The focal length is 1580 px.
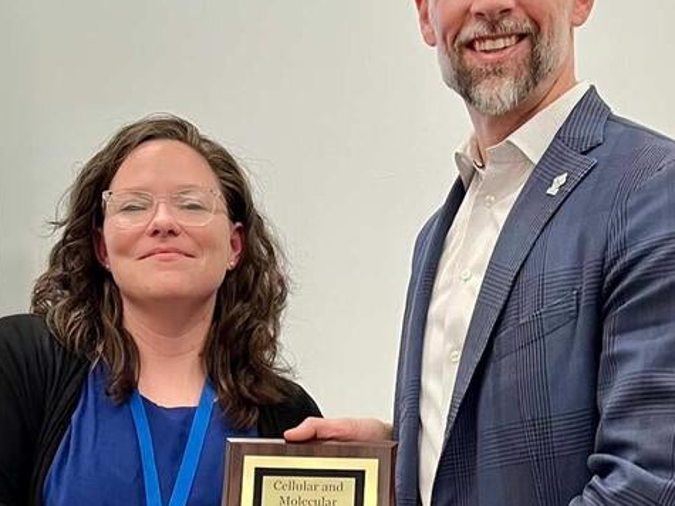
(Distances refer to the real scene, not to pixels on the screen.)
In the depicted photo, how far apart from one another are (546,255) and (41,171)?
3349mm

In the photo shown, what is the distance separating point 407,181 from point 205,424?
7.87 ft

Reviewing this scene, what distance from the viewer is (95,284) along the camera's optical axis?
2.29m

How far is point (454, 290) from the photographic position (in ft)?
6.07

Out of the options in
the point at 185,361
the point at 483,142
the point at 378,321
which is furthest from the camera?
the point at 378,321

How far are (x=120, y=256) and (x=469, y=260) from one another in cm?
56

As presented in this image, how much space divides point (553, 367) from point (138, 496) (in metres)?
0.69

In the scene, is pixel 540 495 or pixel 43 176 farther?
pixel 43 176

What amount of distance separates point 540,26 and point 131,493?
0.82 meters

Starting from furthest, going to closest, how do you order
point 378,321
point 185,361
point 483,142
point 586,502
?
point 378,321 → point 185,361 → point 483,142 → point 586,502

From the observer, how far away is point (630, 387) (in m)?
1.59

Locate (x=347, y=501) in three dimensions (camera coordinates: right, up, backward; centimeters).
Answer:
(1, -29, -187)

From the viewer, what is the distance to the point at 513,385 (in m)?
1.70

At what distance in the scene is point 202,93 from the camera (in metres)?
4.71

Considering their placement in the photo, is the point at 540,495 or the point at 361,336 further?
the point at 361,336

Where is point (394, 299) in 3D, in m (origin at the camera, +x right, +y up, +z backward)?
(0.16, -0.13, -4.50)

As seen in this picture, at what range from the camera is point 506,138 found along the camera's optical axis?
1.86m

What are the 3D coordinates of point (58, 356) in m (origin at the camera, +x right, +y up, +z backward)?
(-0.39, -0.14, -2.21)

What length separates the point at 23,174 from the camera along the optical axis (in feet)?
16.0

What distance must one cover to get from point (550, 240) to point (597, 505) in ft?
0.98

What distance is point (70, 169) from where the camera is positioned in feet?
15.9

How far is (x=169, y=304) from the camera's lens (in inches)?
87.1
